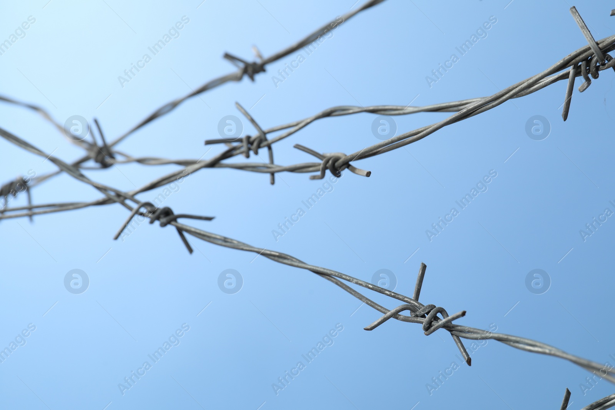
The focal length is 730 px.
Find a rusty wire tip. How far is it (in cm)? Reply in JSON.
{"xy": [419, 281], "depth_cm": 24.1}
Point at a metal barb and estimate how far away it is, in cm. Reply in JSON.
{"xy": [569, 92], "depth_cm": 22.2}
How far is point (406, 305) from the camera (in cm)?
24.0
